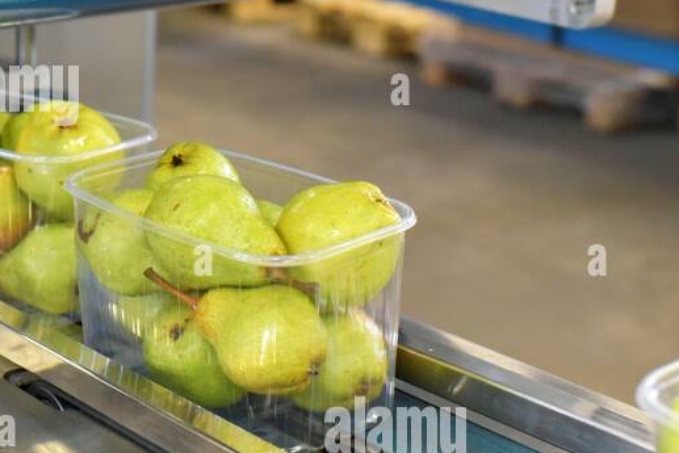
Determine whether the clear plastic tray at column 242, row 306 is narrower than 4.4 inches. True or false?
false
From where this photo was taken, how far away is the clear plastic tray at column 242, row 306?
43.0 inches
